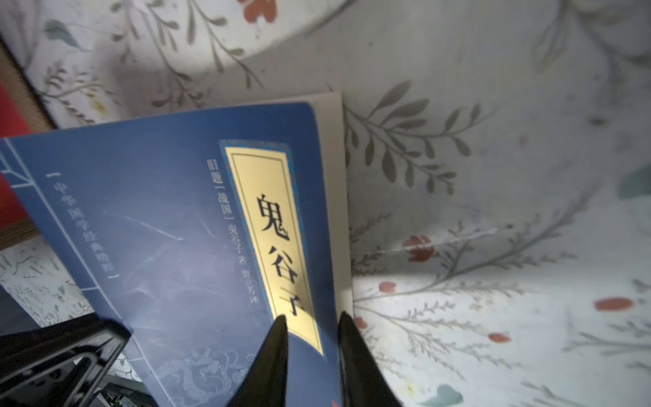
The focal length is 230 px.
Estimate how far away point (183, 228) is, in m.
0.10
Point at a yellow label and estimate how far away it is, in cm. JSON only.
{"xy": [261, 170], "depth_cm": 7.4}
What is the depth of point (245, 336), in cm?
11.5
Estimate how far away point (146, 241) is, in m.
0.10
